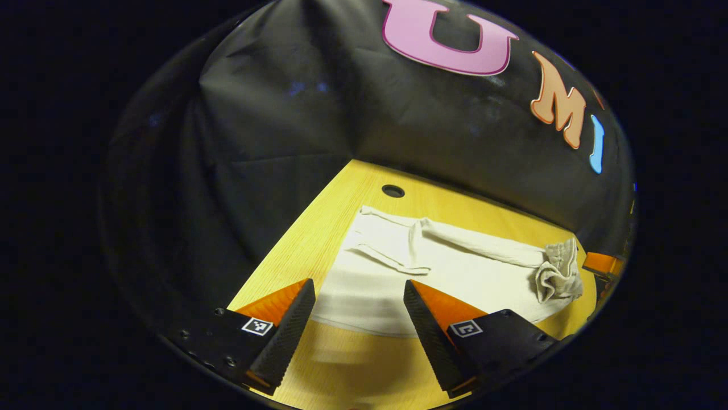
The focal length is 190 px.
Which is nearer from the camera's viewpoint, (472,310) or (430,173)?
(472,310)

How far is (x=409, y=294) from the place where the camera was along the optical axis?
0.13 m

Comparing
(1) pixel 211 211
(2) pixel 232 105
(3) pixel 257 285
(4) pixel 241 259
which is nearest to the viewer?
(3) pixel 257 285

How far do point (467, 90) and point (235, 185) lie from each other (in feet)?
2.03

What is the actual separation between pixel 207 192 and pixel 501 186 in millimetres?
811

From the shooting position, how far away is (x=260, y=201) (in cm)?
46.1

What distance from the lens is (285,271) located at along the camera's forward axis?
0.671ft

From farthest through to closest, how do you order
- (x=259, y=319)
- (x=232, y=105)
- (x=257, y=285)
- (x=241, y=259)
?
(x=241, y=259)
(x=232, y=105)
(x=257, y=285)
(x=259, y=319)

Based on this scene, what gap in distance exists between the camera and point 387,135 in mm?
403

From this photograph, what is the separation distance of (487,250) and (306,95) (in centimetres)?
51.9

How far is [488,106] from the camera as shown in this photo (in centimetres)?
26.8

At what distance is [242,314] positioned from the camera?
70 mm

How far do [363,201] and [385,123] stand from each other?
0.22 m

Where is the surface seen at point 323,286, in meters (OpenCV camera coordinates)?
(-0.048, 0.105, 0.196)

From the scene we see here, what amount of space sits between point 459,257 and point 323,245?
219 millimetres

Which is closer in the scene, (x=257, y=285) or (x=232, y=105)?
(x=257, y=285)

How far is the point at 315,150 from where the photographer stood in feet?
1.42

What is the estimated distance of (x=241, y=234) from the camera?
0.49 m

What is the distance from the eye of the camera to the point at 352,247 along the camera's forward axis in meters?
0.25

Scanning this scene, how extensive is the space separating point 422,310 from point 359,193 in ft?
0.99

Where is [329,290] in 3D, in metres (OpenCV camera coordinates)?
(-0.040, 0.109, 0.193)

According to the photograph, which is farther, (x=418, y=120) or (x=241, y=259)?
(x=241, y=259)

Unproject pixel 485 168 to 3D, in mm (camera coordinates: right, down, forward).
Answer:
(315, -118, 385)
